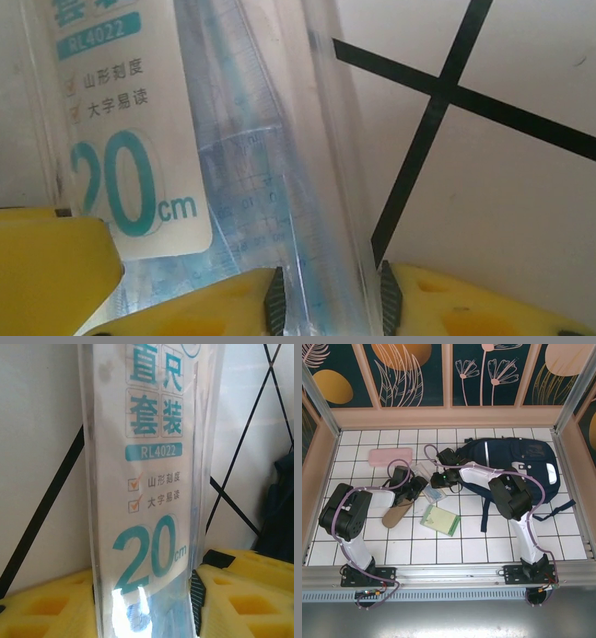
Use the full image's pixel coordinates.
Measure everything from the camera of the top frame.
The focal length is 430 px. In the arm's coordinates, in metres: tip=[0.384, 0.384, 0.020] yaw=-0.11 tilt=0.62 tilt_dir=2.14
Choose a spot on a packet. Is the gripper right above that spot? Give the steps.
Packet: at (224, 137)
Where the gripper would land: (341, 282)
Gap right in the picture: about -0.030 m
Gap up in the picture: about 0.033 m
Picture right, in the arm's axes = (cos(yaw), sin(yaw)) = (cos(-0.11), sin(-0.11)) = (0.994, -0.110)
Picture up, in the arm's axes = (-sin(yaw), cos(yaw)) = (0.110, 0.994)
Move = gap right * picture right + gap up * picture up = -0.030 * (0.994, -0.110) + 0.033 * (0.110, 0.994) = (-0.026, 0.036) m
New position = tip + move = (0.384, 0.384) + (-0.026, 0.036) = (0.358, 0.420) m
Length of the move = sqrt((-0.026)^2 + 0.036^2) = 0.044 m
Lined up (within 0.02 m)? 0.044 >= 0.02, so no
